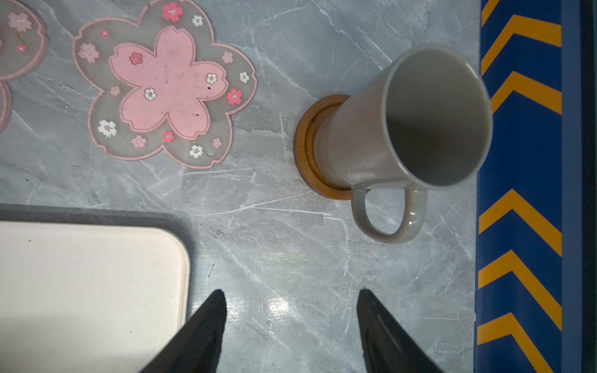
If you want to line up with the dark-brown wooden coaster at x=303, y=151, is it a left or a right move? right
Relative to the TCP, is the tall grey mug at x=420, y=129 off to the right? Yes.
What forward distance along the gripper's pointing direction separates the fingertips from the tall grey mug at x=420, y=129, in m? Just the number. 0.115
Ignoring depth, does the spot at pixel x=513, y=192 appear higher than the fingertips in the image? Yes.
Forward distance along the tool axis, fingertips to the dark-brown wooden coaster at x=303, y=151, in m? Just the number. 0.146
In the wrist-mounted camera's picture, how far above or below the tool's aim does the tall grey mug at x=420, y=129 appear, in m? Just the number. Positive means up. 0.044
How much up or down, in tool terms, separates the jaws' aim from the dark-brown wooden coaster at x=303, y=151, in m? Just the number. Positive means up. 0.014
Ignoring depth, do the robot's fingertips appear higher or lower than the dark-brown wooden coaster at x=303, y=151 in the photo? Lower.
